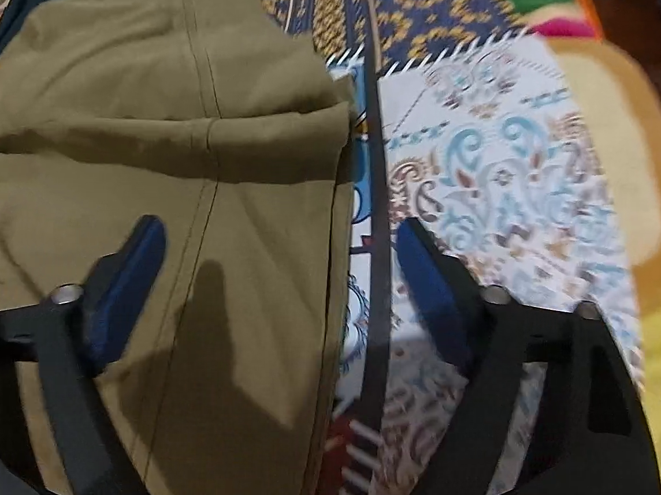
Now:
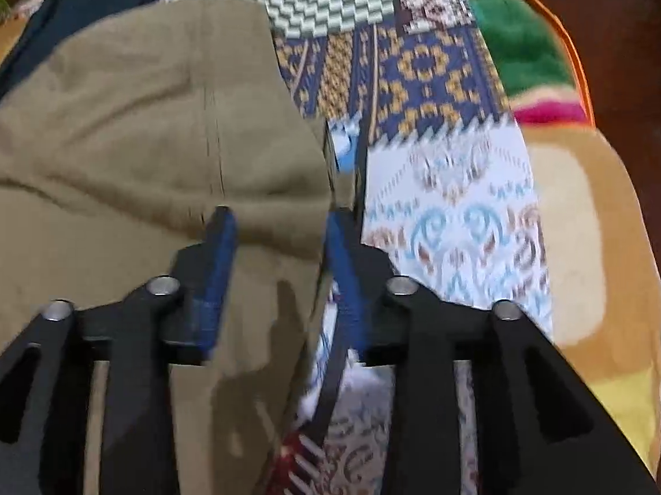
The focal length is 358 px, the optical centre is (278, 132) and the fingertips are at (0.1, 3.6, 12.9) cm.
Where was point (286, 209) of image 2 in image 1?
[296, 124]
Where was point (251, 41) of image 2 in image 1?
out of view
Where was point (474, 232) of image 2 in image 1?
[515, 145]
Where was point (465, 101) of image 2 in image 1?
[475, 22]
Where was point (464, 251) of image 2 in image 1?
[509, 168]
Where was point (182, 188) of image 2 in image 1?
[175, 120]
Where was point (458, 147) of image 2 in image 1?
[478, 63]
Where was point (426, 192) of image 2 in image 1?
[451, 110]
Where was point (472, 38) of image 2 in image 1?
out of view
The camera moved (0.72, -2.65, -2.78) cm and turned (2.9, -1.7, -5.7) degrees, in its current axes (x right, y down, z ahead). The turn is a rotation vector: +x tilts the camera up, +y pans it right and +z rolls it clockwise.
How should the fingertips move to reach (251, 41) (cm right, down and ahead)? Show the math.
In image 1: out of view, so can't triangulate
Depth ≈ 32.6 cm
Right of the camera ≈ -2.6 cm
Down from the camera ≈ -8.5 cm
From the fingertips = (right, down, depth) − fingertips = (-2.6, -8.5, 32.6) − (0.1, 3.6, 12.9) = (-2.7, -12.1, 19.7) cm
Between the fingers? no
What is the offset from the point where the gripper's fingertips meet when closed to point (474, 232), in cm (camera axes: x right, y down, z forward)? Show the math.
In image 1: (515, 145)
Lens distortion: too large to triangulate
Depth ≈ 15.3 cm
Right of the camera ≈ 9.7 cm
Down from the camera ≈ 4.9 cm
From the fingertips = (right, down, depth) − fingertips = (9.7, 4.9, 15.3) − (0.1, 3.6, 12.9) = (9.6, 1.3, 2.4) cm
Between the fingers? no
